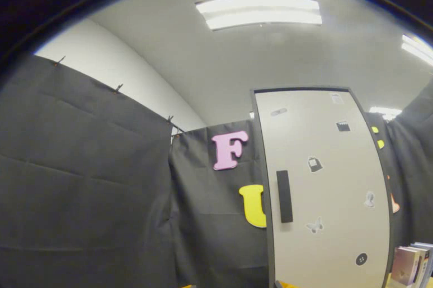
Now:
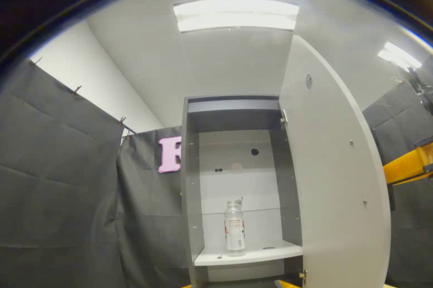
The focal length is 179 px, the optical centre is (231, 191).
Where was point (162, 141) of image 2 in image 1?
[216, 138]
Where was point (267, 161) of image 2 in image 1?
hidden
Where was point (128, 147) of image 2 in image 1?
[180, 145]
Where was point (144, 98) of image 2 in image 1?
[188, 98]
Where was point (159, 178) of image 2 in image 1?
[215, 175]
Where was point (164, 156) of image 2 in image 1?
[218, 153]
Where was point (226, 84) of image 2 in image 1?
[270, 78]
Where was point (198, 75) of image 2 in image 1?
[239, 71]
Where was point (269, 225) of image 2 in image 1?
hidden
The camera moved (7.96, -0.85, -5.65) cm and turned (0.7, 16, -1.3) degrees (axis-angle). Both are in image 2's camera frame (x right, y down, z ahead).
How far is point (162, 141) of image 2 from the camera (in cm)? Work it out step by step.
Same point in image 1: (216, 138)
Lens distortion: too large to triangulate
Depth by eye ≈ 120.8 cm
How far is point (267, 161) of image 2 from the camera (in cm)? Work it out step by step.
Same point in image 1: hidden, so can't triangulate
Depth by eye ≈ 76.4 cm
